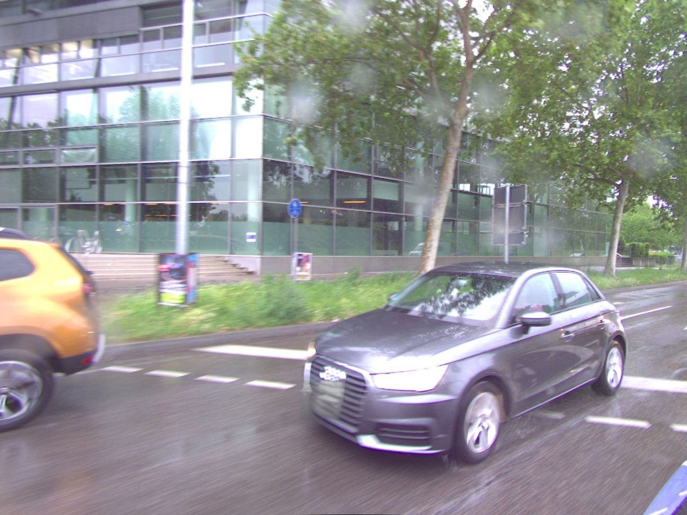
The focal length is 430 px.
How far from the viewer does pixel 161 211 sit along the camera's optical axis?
50223 millimetres

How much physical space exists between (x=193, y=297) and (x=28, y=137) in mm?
25492

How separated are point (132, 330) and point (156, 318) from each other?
553 millimetres

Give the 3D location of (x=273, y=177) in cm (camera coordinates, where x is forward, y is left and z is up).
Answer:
(2721, 446, 491)

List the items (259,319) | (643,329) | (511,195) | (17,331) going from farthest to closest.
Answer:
1. (511,195)
2. (643,329)
3. (259,319)
4. (17,331)

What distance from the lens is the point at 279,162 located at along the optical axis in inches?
987

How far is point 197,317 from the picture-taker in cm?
740

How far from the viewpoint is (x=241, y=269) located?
1990 cm

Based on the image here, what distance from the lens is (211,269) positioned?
1901 centimetres

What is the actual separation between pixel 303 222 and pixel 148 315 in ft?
214

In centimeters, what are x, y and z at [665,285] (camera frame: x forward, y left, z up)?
(2147, -1655, -137)

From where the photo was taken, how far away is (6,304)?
144 inches

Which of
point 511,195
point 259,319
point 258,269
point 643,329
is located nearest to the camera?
point 259,319

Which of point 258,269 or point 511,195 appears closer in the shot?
point 511,195

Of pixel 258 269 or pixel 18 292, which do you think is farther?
pixel 258 269

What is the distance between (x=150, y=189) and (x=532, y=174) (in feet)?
114

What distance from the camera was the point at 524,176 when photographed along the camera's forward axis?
75.5 feet

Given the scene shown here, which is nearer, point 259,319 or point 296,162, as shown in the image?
point 259,319

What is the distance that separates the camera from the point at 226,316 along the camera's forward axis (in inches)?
311

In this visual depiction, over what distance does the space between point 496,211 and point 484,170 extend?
20999 millimetres

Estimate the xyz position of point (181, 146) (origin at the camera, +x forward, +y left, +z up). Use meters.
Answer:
(7.66, 2.89, 1.91)

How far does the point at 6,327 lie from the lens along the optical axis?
3627 millimetres

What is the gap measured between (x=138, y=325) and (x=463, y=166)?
31.1 metres
